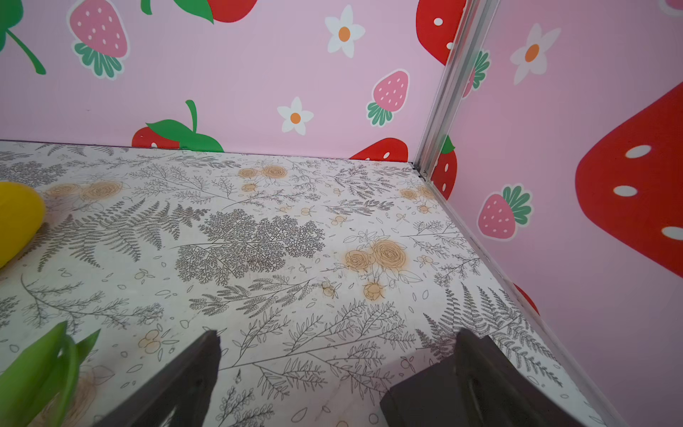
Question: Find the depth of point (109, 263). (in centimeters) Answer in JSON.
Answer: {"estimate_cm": 22.8}

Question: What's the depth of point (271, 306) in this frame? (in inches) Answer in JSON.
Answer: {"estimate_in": 8.5}

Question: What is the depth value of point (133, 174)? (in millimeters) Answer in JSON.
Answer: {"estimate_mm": 338}

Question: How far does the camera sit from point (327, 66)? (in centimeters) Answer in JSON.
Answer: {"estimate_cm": 39.9}

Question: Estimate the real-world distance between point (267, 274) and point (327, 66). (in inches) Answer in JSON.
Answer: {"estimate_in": 12.9}

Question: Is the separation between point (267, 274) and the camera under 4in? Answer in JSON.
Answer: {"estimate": false}

